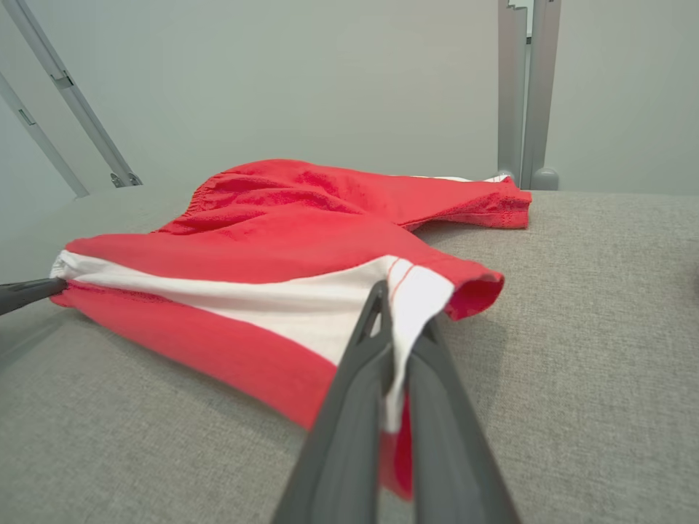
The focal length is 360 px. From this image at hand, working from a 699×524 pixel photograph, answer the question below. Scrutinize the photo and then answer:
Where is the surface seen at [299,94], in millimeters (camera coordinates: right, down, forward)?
(-89, -304, 662)

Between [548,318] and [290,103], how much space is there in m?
0.635

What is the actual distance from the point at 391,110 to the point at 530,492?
0.585 meters

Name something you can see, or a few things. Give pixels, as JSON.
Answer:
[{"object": "garment", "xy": [295, 240]}]

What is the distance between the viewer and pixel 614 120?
46.4 cm

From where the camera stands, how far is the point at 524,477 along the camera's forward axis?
0.435 feet

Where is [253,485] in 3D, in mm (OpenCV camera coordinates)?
(-41, 97, 159)

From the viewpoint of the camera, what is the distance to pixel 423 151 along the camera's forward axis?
2.040ft

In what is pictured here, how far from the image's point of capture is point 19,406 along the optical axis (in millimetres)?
237

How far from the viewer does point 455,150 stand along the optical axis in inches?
23.37

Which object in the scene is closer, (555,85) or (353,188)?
(353,188)

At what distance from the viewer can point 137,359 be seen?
23.8 centimetres

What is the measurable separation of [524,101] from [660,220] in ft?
1.132

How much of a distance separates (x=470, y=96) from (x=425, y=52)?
9.3 cm

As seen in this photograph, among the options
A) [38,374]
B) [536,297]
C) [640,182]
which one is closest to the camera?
[536,297]

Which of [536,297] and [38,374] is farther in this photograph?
[38,374]

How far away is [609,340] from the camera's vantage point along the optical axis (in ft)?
0.543

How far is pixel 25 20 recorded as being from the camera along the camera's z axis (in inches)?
32.65
